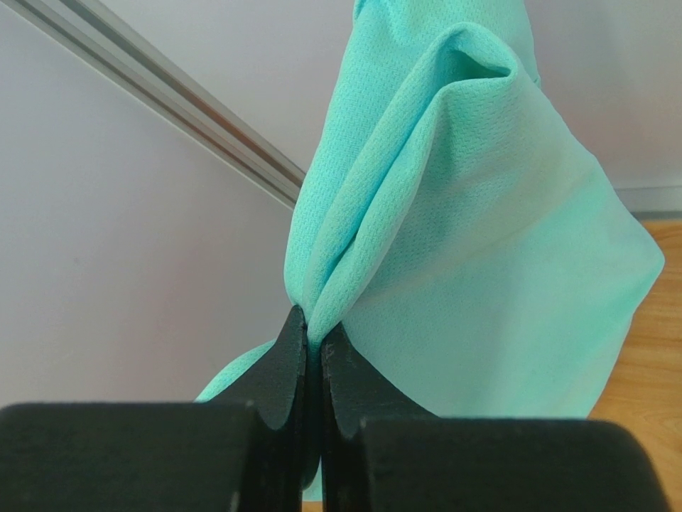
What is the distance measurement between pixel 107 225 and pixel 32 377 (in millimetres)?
129

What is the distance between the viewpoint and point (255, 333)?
1.600 ft

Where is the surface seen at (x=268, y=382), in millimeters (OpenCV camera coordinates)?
(-14, 24, 85)

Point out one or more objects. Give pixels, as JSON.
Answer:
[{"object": "mint-green t-shirt", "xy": [476, 266]}]

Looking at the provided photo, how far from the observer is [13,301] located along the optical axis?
321 mm

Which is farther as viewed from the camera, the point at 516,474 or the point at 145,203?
the point at 145,203

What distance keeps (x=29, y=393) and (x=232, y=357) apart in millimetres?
182

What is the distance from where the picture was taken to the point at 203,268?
1.448 ft

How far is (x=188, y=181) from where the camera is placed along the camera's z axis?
1.396 ft

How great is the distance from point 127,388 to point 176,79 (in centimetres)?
26.6

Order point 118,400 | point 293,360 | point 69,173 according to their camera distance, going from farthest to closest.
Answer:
point 118,400 → point 69,173 → point 293,360

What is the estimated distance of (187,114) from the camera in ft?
1.33

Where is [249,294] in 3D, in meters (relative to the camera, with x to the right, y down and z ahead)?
(-0.097, 0.040, 0.482)

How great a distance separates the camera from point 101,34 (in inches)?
13.34

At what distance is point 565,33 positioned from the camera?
0.27 m

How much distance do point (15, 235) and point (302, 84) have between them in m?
0.24

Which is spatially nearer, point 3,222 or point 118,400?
point 3,222

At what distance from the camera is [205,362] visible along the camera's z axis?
0.44 m
